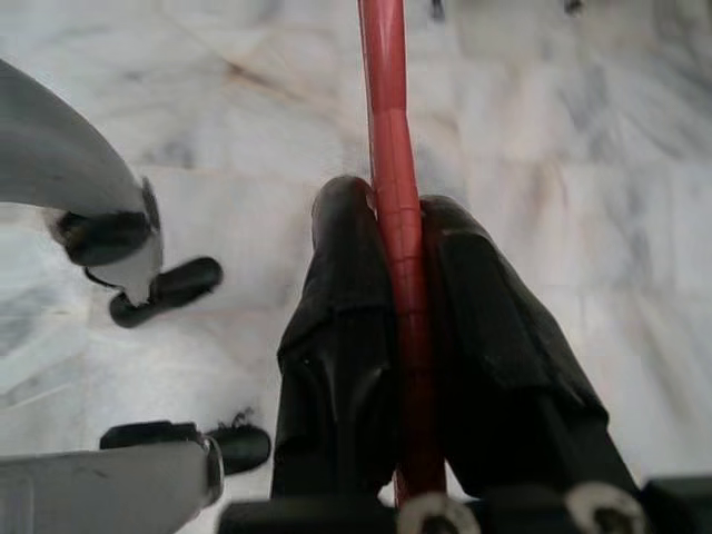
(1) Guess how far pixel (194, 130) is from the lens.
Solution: 87.8 cm
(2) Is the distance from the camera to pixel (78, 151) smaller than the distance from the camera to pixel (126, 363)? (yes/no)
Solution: yes
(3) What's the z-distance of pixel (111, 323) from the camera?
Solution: 72.7 cm
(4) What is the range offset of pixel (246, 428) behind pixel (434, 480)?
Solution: 61.0 cm
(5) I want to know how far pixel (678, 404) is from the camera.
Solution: 80.1 cm
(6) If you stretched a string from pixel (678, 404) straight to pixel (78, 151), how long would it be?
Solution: 96.4 cm
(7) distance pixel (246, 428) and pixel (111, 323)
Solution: 28.2 cm
